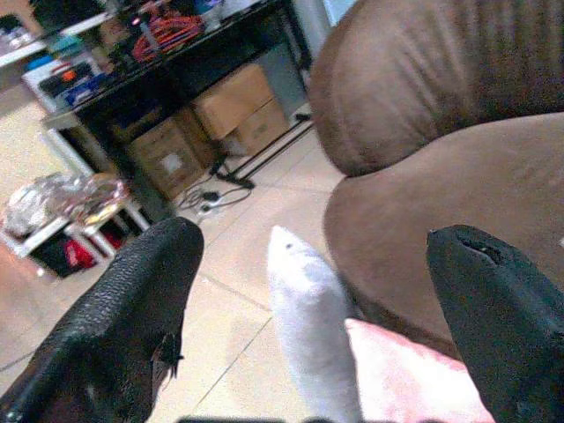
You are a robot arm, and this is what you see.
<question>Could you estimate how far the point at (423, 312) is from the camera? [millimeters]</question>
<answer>467 millimeters</answer>
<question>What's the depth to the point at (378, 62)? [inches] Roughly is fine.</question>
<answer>27 inches</answer>
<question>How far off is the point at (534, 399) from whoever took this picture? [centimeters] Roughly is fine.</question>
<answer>6 centimeters</answer>
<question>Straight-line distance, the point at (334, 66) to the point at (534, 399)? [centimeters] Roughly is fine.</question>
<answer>70 centimeters</answer>
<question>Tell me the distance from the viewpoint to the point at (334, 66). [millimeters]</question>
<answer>686 millimeters</answer>
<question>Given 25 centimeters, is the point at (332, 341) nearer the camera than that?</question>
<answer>No</answer>
